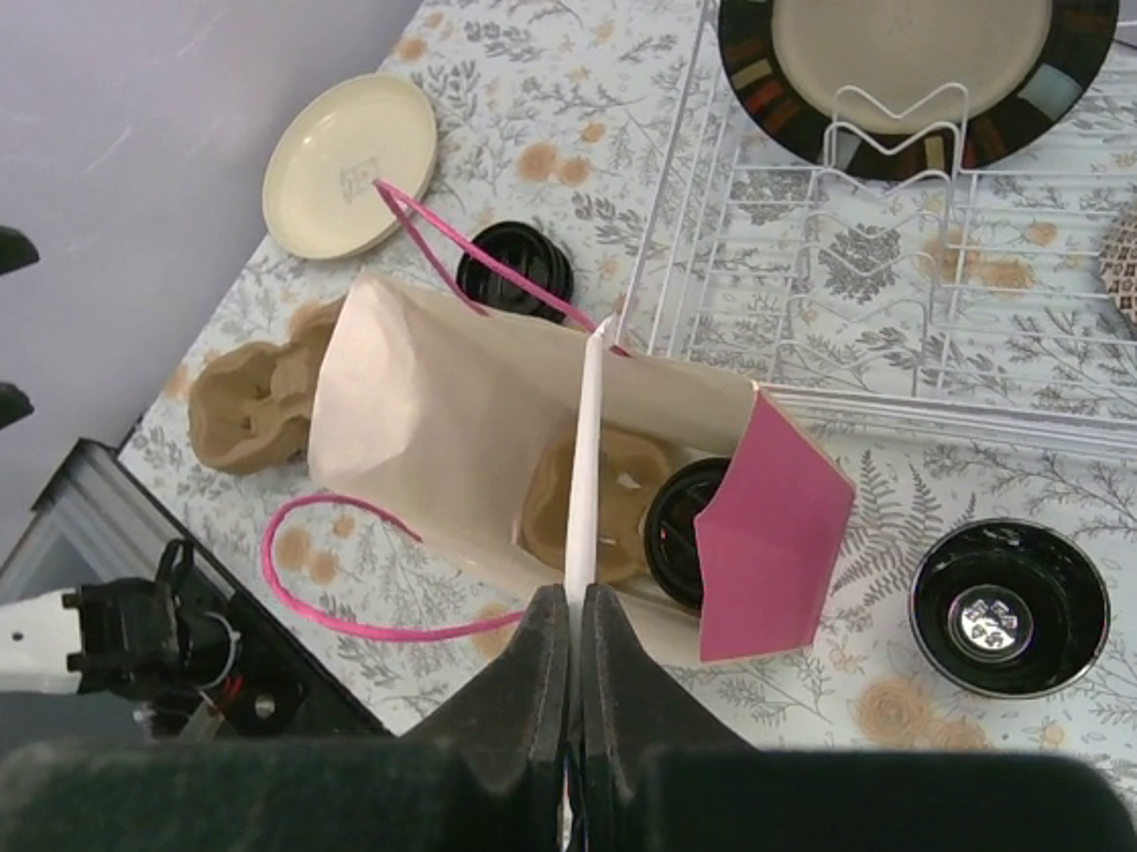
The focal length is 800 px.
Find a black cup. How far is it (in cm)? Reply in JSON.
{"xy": [1007, 598], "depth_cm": 47.0}
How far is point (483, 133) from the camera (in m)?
0.740
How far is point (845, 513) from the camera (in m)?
0.508
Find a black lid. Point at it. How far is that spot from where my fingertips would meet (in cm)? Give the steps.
Where the fingertips would meet: at (579, 600), depth ≈ 14.9 cm
Black lid: at (688, 493), depth ≈ 46.2 cm
Ahead = object depth − fingertip depth = 46.2 − 14.9 = 31.3 cm
Right of the fingertips ≈ 6.0 cm
Down from the fingertips ≈ -2.1 cm
Distance = √(ahead² + right² + down²) = √(31.3² + 6.0² + (-2.1)²) = 31.9 cm
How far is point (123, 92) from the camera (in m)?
0.686
